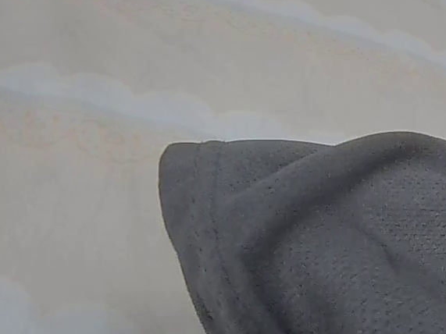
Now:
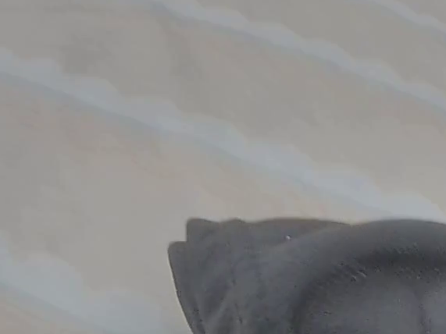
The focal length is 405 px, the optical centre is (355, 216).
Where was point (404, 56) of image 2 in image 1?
out of view
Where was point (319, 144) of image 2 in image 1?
[220, 89]
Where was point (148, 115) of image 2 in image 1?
[26, 82]
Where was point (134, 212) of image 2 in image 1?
[6, 190]
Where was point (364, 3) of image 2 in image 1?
out of view
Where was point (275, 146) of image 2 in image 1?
[167, 96]
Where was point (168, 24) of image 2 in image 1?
out of view
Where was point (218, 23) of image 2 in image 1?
out of view
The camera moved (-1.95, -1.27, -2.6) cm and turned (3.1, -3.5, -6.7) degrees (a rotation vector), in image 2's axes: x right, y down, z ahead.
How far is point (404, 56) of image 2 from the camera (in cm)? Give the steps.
Same point in image 1: out of view, so can't triangulate
Depth ≈ 21.9 cm
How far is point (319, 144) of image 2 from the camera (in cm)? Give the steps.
Same point in image 1: (220, 89)
Lens distortion: too large to triangulate
Depth ≈ 16.8 cm
